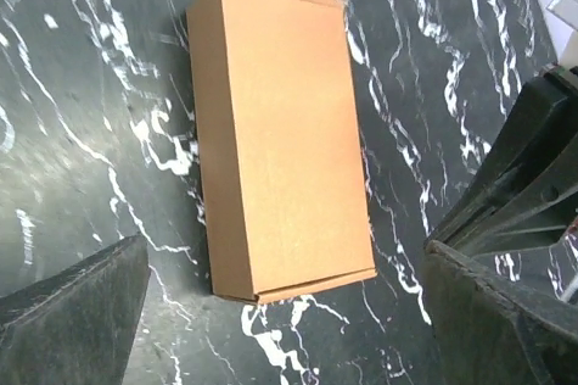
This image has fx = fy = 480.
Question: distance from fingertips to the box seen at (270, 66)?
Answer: 15.4 cm

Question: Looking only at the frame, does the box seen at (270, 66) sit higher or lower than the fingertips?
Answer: higher

